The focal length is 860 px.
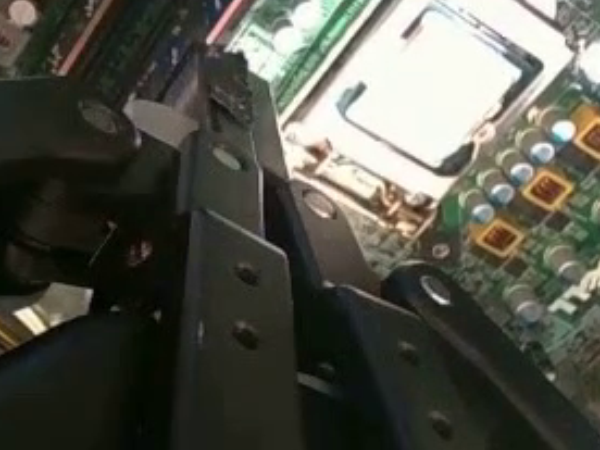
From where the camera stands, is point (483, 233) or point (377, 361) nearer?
point (377, 361)

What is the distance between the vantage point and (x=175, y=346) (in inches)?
3.07

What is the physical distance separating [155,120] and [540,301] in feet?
0.564

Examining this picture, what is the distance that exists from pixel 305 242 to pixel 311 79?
0.095 m

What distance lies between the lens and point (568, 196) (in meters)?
0.246

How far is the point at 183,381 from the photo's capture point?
73mm

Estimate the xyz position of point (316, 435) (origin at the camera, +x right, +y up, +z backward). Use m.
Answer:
(0.001, -0.020, -0.087)

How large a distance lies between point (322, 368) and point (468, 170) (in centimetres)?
14.3

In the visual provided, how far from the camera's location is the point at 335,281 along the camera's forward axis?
0.113 m

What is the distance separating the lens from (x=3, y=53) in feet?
0.617

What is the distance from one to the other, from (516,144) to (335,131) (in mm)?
48

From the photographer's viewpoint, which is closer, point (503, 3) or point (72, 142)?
point (72, 142)

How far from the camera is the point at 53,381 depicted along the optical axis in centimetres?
7.5

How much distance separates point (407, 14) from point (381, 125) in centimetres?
2.9

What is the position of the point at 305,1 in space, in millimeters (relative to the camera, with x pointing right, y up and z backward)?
(1, 51, -195)

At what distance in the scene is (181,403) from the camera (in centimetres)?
7.1

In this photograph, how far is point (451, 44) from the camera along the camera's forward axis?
8.16 inches

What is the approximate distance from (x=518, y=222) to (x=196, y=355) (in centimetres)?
18.1

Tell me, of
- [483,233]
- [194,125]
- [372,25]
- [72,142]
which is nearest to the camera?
[72,142]

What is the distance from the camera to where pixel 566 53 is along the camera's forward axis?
0.213m

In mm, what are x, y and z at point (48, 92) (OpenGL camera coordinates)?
(-32, 17, -107)

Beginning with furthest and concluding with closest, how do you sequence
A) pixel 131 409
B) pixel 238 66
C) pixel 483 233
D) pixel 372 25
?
pixel 483 233, pixel 372 25, pixel 238 66, pixel 131 409

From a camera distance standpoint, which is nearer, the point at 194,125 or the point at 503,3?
the point at 194,125
